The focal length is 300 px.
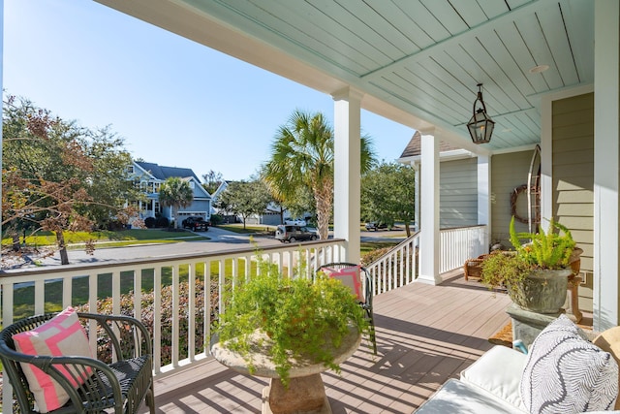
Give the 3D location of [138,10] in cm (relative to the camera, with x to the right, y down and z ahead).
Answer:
(-127, -145, 219)

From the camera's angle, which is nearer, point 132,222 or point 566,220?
point 566,220

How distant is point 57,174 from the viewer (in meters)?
5.09

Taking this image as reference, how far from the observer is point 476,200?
7160 mm

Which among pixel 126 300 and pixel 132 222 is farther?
pixel 132 222

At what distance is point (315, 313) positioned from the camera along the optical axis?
4.54 feet

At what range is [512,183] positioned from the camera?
664cm

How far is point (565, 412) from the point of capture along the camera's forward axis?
1.07 meters

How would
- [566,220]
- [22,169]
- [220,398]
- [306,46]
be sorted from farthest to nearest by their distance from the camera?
[22,169], [566,220], [306,46], [220,398]

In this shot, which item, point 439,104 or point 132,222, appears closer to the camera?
point 439,104

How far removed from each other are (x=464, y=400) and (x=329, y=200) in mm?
5394

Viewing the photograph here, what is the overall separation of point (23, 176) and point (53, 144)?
0.71m

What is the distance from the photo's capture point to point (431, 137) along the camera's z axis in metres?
5.13

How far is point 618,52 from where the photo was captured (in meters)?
1.95

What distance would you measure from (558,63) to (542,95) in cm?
95

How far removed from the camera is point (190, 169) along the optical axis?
2797 centimetres

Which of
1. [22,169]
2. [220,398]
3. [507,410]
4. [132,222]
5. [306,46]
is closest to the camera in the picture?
[507,410]

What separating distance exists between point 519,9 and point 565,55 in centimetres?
122

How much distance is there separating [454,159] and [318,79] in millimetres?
5479

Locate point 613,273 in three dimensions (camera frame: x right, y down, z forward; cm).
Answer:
(206, 45, 201)

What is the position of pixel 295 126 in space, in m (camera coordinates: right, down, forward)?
(-0.30, -1.69, 6.24)

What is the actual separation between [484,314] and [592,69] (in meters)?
3.09

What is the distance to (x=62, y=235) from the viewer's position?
4.83 m
